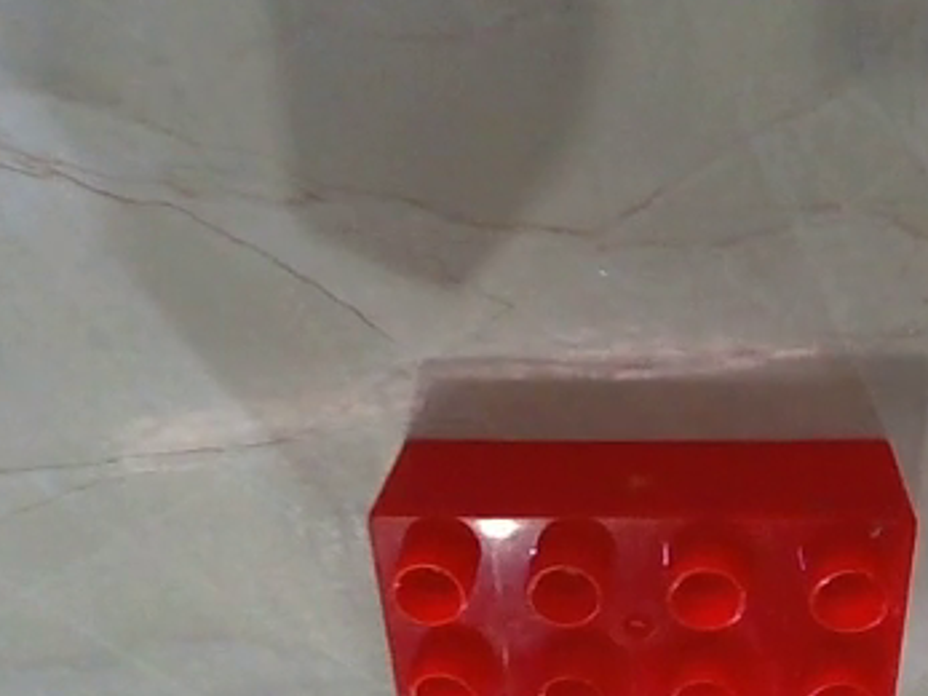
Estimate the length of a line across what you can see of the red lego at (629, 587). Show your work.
Actual span ≈ 6.2 cm
Opposite edges: (381, 587), (907, 587)
Span in the image = 907 - 381 = 526 px
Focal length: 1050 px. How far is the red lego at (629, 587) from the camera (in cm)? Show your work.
Distance = focal length * actual span / span in the image = 1050 * 6.2 / 526 = 12.4 cm
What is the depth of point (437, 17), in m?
0.114
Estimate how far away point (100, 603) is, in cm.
15.9
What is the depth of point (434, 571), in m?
0.127
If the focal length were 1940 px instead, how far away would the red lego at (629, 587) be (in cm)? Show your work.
Distance = focal length * actual span / span in the image = 1940 * 6.2 / 526 = 22.9 cm
